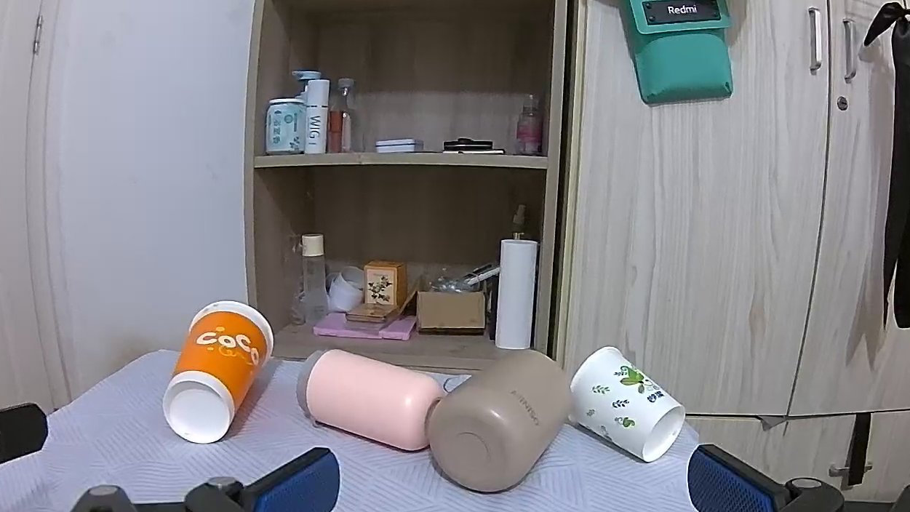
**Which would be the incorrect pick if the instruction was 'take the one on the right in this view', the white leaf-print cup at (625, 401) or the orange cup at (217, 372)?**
the orange cup

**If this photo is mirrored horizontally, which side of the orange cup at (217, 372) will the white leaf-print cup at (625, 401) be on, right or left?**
left

